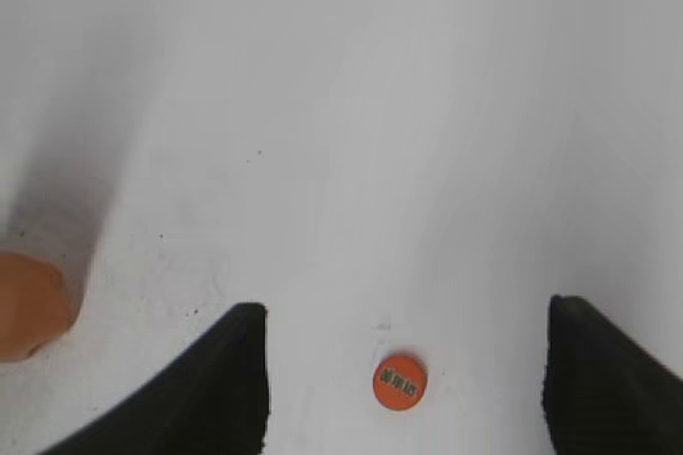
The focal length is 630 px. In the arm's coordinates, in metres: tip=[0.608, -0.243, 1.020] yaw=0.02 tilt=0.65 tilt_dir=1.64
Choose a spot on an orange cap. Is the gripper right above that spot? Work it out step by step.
Orange cap: at (399, 382)
Going straight down, the gripper lands at: (417, 355)
Error right in the image: about -0.009 m
Error up in the image: about -0.013 m
Image right, in the arm's axes = (cos(yaw), sin(yaw)) = (cos(0.02), sin(0.02)) = (1.000, 0.020)
Image up, in the arm's axes = (-sin(yaw), cos(yaw)) = (-0.020, 1.000)
Move = error right * image right + error up * image up = -0.009 * (1.000, 0.020) + (-0.013) * (-0.020, 1.000) = (-0.009, -0.013) m
Goal = tip + move = (0.608, -0.243) + (-0.009, -0.013) = (0.599, -0.256) m
Distance to move = sqrt((-0.009)^2 + (-0.013)^2) = 0.016 m
Lined up (within 0.02 m)? 0.016 < 0.02, so yes
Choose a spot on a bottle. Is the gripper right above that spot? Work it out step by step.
Bottle: at (35, 309)
Going straight down, the gripper lands at: (417, 355)
Error right in the image: about -0.201 m
Error up in the image: about 0.028 m
Image right, in the arm's axes = (cos(yaw), sin(yaw)) = (cos(0.02), sin(0.02)) = (1.000, 0.020)
Image up, in the arm's axes = (-sin(yaw), cos(yaw)) = (-0.020, 1.000)
Move = error right * image right + error up * image up = -0.201 * (1.000, 0.020) + 0.028 * (-0.020, 1.000) = (-0.202, 0.024) m
Goal = tip + move = (0.608, -0.243) + (-0.202, 0.024) = (0.406, -0.219) m
Distance to move = sqrt((-0.202)^2 + 0.024^2) = 0.203 m
Lined up (within 0.02 m)? 0.203 >= 0.02, so no
